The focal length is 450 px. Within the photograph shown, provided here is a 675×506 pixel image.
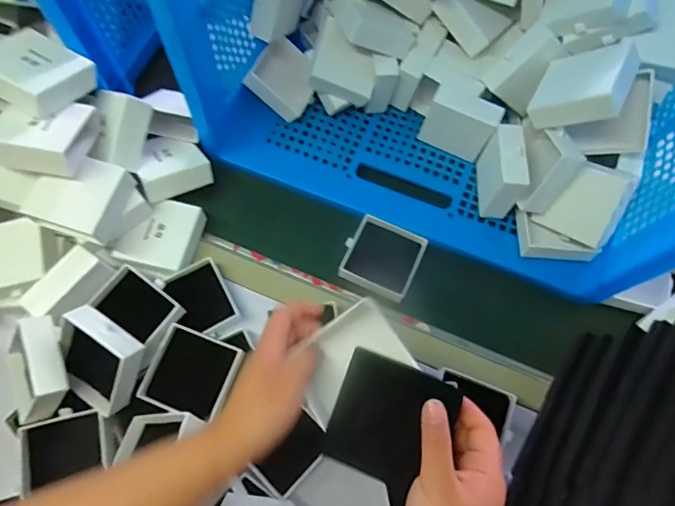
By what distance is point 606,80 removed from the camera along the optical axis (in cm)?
49.3

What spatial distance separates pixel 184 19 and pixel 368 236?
33.4 cm

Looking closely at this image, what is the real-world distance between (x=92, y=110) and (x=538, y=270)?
60.5 centimetres

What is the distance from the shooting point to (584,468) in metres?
0.376

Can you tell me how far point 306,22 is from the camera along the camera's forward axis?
70.1 centimetres

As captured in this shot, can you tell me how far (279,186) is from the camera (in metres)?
0.623

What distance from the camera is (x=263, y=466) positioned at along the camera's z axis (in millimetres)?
524

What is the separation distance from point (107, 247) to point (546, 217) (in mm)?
569

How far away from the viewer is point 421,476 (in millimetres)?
306

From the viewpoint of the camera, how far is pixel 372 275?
60.4 centimetres

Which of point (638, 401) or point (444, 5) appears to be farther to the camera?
point (444, 5)

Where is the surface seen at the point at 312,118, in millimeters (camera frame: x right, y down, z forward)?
(-39, -201, 676)

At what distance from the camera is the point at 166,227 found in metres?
0.592

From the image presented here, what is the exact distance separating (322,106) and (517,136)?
0.890ft

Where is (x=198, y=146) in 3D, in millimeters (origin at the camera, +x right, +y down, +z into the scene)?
(-195, -149, 627)

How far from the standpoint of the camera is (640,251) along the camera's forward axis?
0.506 meters

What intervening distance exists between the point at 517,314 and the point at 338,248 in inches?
10.75

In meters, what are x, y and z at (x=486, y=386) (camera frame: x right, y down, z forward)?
(0.178, 0.161, 0.556)

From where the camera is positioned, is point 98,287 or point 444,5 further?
point 444,5

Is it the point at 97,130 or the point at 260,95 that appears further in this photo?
the point at 260,95

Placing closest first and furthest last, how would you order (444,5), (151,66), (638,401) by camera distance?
(638,401) → (444,5) → (151,66)

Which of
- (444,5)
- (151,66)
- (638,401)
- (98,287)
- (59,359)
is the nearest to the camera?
(638,401)

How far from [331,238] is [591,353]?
1.054 feet
